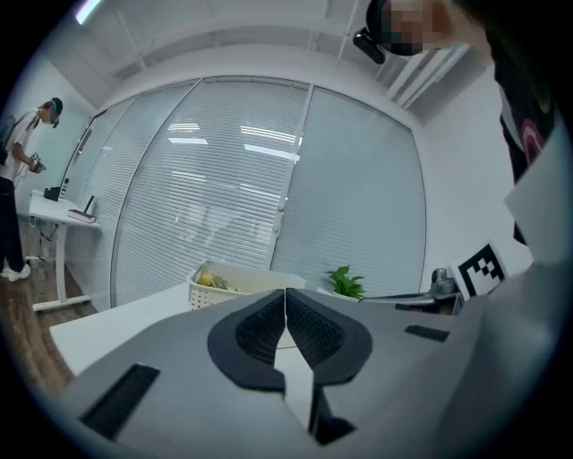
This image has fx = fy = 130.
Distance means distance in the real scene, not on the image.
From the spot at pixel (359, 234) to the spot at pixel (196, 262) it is 877mm.
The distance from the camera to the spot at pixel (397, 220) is 736mm.
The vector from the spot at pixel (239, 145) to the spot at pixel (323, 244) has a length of 738mm.
